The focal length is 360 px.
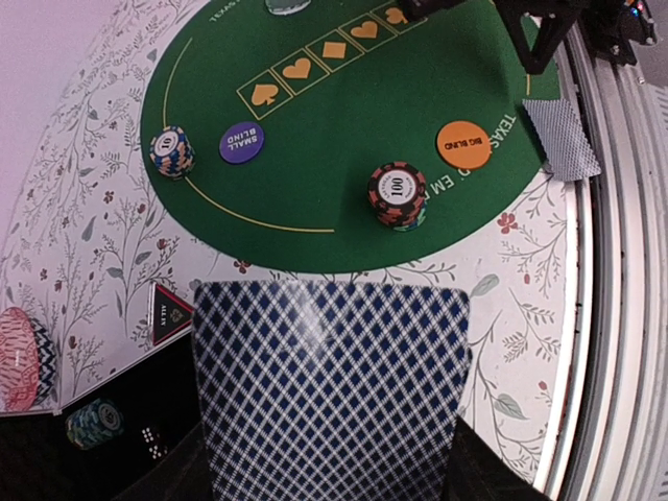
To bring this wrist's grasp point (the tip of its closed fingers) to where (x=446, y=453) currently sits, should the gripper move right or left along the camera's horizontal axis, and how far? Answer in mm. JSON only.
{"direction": "right", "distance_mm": 26}

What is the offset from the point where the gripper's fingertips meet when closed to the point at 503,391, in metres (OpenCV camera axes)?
(0.133, 0.061, 0.144)

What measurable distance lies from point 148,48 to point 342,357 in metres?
0.535

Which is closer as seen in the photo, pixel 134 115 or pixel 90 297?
pixel 90 297

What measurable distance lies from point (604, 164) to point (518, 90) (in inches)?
4.43

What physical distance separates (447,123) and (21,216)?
57.4cm

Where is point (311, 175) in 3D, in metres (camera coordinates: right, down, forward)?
(-0.017, -0.061, 0.309)

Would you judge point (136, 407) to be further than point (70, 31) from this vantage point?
No

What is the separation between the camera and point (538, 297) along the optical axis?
25.1cm

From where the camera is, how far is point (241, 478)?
0.068 meters

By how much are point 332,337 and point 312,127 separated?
0.932 feet

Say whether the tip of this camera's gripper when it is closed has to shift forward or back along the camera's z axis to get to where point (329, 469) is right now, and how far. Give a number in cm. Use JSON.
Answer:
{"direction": "back", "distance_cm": 2.5}

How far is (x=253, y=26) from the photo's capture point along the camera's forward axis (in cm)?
37.9

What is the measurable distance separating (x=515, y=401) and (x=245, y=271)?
0.810ft

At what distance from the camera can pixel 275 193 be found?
0.311 meters

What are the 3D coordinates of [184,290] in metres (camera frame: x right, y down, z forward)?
(-0.134, 0.041, 0.306)

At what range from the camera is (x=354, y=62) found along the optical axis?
1.101ft

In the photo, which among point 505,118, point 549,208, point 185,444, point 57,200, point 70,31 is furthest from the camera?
point 70,31

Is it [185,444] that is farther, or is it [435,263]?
[435,263]

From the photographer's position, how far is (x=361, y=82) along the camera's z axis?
32.6 centimetres

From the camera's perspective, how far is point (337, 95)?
327 millimetres

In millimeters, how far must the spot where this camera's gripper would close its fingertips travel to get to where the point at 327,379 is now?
35

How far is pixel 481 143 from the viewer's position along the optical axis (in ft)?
0.936

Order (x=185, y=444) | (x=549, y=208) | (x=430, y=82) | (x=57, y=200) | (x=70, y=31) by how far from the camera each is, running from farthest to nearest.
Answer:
(x=70, y=31)
(x=57, y=200)
(x=430, y=82)
(x=549, y=208)
(x=185, y=444)

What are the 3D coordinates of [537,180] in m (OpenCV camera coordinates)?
(0.181, -0.058, 0.274)

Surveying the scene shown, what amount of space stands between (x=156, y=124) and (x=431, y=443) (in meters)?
0.415

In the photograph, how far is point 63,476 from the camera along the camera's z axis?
8.92 inches
